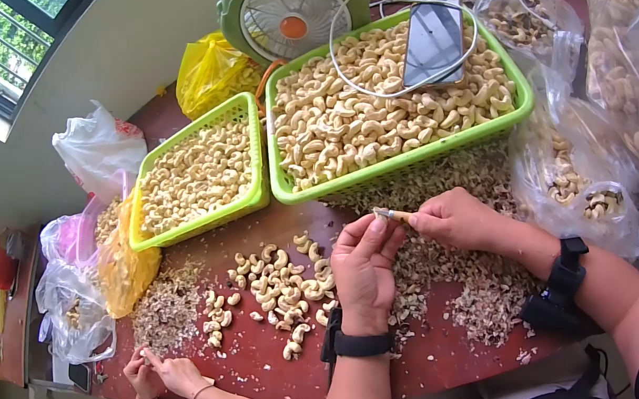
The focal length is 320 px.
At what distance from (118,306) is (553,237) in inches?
29.53

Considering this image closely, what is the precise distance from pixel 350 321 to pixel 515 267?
20.0cm

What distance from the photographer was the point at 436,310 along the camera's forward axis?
0.353 m

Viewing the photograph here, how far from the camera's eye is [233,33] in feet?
1.650

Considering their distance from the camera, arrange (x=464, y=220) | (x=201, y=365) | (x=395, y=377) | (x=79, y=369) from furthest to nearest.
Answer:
(x=79, y=369)
(x=201, y=365)
(x=395, y=377)
(x=464, y=220)

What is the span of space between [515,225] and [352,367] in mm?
221

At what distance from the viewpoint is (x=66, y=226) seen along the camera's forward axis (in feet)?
2.465

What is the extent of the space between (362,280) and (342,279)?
0.024 m

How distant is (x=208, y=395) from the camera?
382 millimetres

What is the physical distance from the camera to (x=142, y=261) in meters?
0.573

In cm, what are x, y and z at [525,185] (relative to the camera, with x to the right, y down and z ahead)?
(21.1, -1.6, 28.2)

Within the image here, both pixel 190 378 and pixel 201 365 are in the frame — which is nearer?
pixel 190 378

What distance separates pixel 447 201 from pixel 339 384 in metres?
0.227

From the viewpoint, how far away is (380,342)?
1.015 feet

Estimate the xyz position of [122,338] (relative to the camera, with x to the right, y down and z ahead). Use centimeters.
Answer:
(-45.2, 31.9, 59.3)

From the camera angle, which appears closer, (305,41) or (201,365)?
(201,365)

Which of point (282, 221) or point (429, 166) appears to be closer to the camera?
point (429, 166)

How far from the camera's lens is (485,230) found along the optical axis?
11.35 inches

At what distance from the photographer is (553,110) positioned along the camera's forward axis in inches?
8.35

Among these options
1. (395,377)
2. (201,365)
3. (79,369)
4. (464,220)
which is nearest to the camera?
(464,220)

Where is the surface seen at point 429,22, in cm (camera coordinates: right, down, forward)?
(15.1, -24.0, 37.3)

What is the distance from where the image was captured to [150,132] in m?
0.962

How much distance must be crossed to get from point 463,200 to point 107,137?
87.6cm
